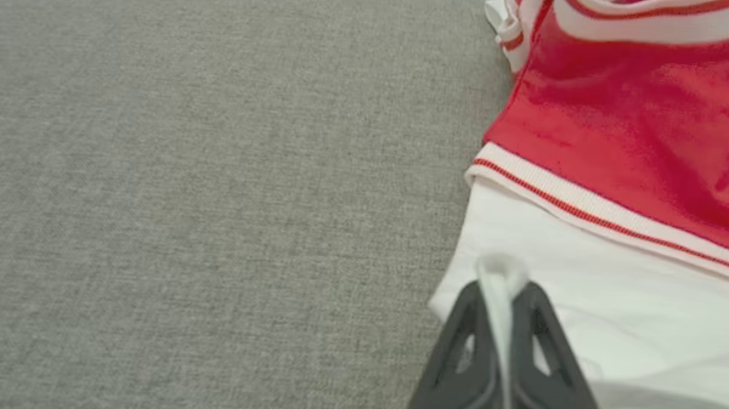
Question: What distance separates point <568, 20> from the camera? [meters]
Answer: 0.191 meters.

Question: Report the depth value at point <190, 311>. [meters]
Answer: 0.167 meters.

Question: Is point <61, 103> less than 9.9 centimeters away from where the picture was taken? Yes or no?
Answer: No.

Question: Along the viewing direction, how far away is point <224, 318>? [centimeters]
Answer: 16.5 centimeters.

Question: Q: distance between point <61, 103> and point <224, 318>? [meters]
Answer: 0.119 meters.

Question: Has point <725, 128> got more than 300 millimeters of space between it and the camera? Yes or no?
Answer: No.

